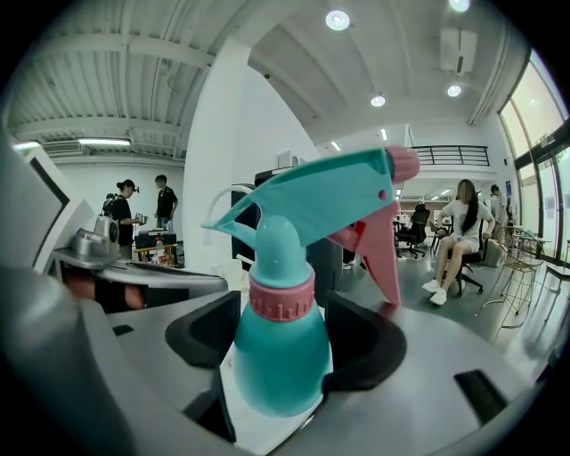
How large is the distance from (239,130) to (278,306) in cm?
214.1

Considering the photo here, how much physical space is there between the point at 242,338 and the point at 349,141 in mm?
6493

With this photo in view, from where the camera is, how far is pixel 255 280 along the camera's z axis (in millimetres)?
61

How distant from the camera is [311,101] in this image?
358.9 cm

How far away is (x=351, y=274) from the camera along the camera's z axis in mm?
1647

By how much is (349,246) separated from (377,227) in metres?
0.018

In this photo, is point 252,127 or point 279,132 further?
point 279,132

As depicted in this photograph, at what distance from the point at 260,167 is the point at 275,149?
0.536 metres

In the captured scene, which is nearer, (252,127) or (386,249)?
(386,249)

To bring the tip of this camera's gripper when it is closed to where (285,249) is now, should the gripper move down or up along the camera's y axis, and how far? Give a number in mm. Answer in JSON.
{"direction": "up", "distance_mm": 43}

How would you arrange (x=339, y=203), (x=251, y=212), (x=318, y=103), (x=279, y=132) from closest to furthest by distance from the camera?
1. (x=339, y=203)
2. (x=251, y=212)
3. (x=279, y=132)
4. (x=318, y=103)

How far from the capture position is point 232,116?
26.45 inches

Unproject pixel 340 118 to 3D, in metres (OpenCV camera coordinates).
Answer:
(2.112, -4.006, 4.012)

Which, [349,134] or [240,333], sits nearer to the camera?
[240,333]

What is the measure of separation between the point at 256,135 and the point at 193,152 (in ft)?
5.406

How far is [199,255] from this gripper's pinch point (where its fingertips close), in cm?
64.9

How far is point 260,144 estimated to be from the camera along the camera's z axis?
6.209ft

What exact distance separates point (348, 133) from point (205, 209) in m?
5.863

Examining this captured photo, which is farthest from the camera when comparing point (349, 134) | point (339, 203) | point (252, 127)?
point (349, 134)

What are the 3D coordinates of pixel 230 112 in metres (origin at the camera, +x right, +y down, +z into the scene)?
(-0.334, -0.705, 0.654)

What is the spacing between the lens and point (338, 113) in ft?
12.803

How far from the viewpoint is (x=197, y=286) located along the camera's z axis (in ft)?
0.296

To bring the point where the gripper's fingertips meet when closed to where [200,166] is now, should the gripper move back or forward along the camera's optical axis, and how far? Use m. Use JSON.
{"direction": "forward", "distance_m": 0.472}

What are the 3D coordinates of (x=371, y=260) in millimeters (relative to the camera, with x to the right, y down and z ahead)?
(48, 19, 65)

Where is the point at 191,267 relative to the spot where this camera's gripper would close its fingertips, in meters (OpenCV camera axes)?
(-0.449, 0.151, 0.461)

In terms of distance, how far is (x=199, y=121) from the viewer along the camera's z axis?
20.82 inches

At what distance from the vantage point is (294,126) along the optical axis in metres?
2.512
